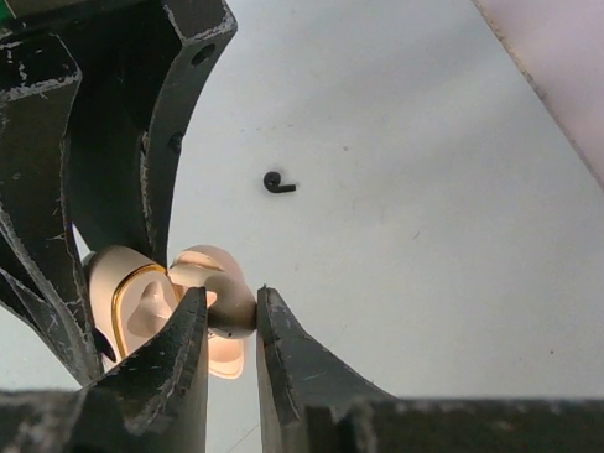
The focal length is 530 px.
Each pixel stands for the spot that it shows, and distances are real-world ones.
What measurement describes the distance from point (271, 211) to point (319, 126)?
0.322ft

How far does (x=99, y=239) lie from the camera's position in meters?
0.178

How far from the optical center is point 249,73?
0.486 metres

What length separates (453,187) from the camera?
54.5 cm

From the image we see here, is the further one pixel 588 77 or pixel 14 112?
pixel 588 77

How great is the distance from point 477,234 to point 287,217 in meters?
0.198

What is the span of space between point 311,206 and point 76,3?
37.9cm

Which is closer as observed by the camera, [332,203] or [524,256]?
[332,203]

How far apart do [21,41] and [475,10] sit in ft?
2.014

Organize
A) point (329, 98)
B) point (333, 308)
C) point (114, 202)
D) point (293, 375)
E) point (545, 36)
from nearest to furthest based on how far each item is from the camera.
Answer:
1. point (293, 375)
2. point (114, 202)
3. point (333, 308)
4. point (329, 98)
5. point (545, 36)

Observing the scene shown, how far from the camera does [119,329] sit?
0.146 metres

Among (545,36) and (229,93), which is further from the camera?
(545,36)

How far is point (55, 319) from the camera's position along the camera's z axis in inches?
6.06

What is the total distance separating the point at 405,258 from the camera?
0.502 m

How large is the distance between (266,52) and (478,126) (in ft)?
0.771

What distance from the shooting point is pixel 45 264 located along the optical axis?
0.433ft

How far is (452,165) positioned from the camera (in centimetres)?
55.1

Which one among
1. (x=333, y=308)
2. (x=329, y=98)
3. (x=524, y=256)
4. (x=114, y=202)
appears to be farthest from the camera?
(x=524, y=256)

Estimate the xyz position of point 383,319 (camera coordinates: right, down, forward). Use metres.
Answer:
(0.069, 0.082, 0.478)

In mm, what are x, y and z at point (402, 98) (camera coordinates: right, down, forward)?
(98, -127, 548)

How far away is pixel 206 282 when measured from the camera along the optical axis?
0.147 m

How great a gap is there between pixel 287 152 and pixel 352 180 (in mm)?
66

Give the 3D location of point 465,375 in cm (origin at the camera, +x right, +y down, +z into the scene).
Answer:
(14.5, 13.5, 49.7)
